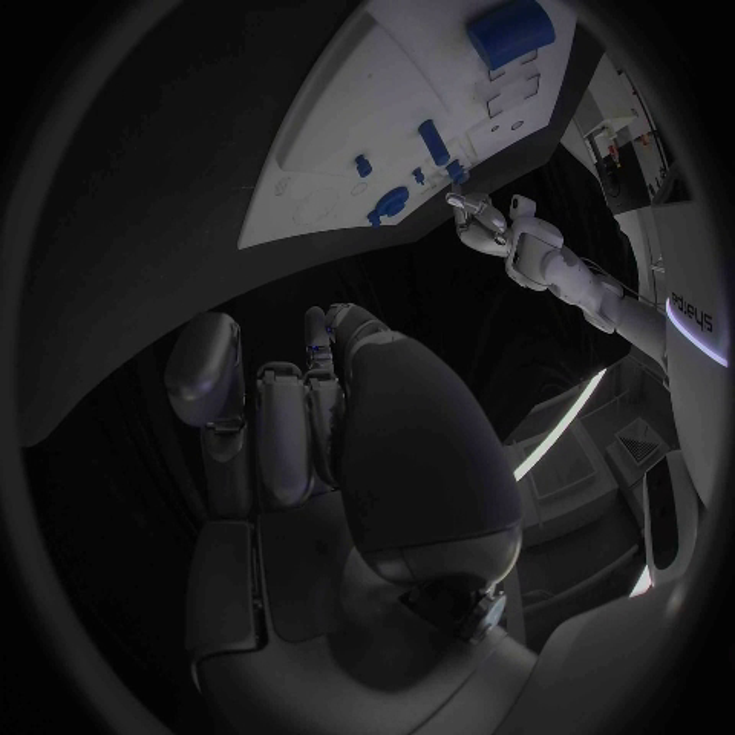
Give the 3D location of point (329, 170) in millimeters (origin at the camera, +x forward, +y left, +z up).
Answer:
(154, 30, 143)

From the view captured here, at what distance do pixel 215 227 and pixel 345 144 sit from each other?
0.14m

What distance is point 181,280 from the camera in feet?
0.57

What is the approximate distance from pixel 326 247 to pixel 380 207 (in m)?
0.13

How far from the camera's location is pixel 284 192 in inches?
6.54

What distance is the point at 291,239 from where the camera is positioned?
277 millimetres

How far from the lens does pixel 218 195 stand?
0.12 m

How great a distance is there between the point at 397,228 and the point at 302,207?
392 millimetres

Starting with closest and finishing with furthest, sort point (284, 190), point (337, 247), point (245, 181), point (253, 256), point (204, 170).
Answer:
point (204, 170), point (245, 181), point (284, 190), point (253, 256), point (337, 247)

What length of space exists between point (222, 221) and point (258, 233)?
0.05 m

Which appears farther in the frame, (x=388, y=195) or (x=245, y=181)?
(x=388, y=195)

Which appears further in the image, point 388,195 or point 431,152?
point 388,195

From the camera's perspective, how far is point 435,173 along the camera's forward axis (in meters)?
0.28

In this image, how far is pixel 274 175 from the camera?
5.46 inches

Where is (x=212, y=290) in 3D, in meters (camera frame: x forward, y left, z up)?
(0.243, 0.217, 0.089)

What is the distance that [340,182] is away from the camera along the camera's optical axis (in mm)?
203

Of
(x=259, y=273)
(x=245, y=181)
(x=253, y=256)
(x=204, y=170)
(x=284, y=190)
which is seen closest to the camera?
(x=204, y=170)

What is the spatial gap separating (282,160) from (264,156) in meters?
0.02

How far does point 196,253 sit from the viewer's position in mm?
161

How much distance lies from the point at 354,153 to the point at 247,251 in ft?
0.55

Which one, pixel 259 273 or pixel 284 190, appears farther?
pixel 259 273

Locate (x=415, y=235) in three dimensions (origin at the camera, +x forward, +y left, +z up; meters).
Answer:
(0.713, -0.204, 0.406)

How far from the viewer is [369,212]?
32.2 cm
